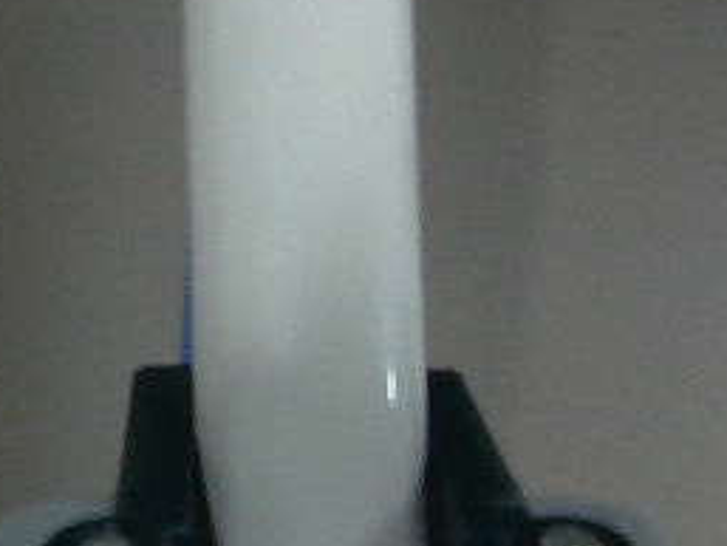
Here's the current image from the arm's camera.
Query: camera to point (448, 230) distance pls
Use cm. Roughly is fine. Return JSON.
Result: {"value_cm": 34}
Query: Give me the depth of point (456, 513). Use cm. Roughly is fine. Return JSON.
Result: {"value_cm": 13}
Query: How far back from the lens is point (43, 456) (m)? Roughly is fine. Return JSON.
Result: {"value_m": 0.34}
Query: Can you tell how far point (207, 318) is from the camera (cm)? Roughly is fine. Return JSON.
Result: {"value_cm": 14}
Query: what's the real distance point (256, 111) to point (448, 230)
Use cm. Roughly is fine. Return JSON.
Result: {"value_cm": 21}
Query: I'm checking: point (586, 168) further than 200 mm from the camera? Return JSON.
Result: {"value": true}
